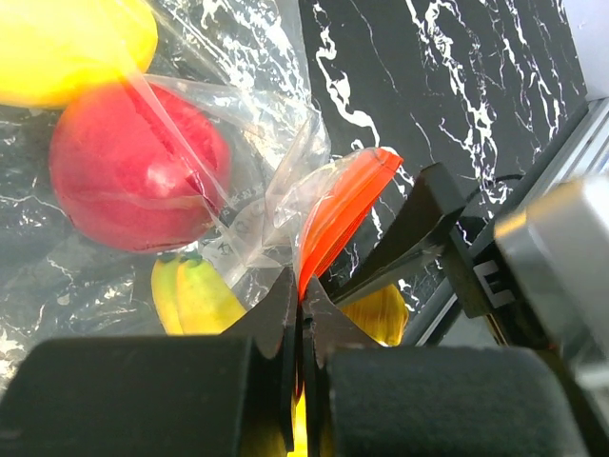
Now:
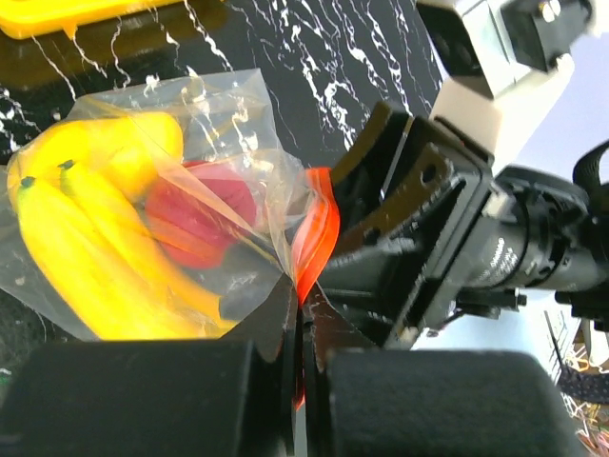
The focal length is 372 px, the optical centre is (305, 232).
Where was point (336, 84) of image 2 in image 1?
[438, 3]
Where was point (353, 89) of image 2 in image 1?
[458, 9]
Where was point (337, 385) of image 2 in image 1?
on the gripper
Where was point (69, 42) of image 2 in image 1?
out of view
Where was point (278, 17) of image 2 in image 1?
out of view
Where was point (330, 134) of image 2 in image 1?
[434, 73]
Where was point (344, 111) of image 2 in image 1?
[449, 41]
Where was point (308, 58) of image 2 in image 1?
out of view
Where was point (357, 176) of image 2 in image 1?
moved
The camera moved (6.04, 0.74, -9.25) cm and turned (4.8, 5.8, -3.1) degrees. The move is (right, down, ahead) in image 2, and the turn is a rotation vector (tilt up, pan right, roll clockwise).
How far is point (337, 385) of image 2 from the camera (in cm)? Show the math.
In image 1: it moves with the camera, so can't triangulate
Depth: about 3.3 cm
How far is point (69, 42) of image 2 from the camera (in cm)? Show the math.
In image 1: out of view, so can't triangulate
Depth: about 28.8 cm
